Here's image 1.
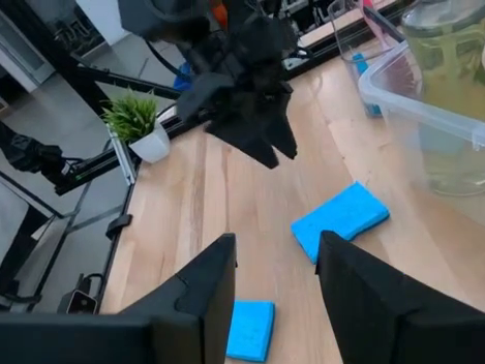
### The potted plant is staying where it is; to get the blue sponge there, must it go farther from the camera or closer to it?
farther

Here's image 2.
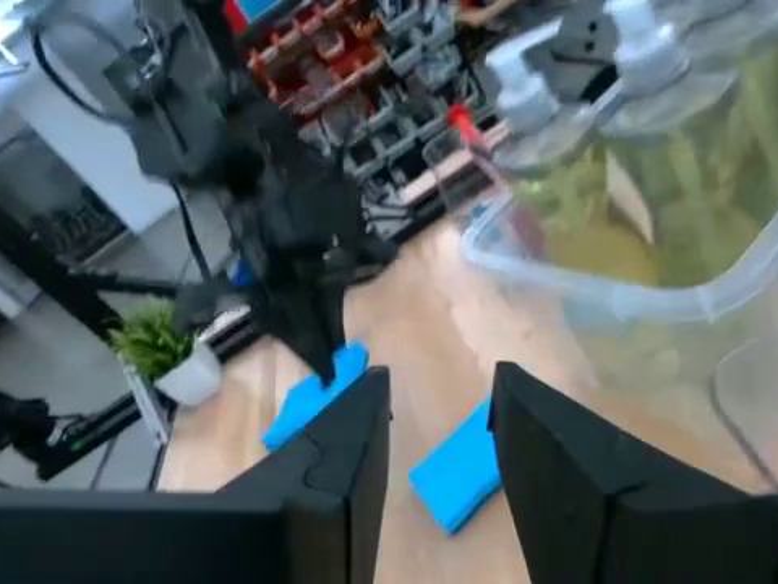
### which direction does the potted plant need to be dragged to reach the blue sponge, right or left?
right

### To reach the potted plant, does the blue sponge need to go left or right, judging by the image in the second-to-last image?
left

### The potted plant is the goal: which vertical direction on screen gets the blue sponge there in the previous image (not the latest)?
up

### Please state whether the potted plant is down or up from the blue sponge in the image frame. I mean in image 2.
up

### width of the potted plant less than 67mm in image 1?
No.

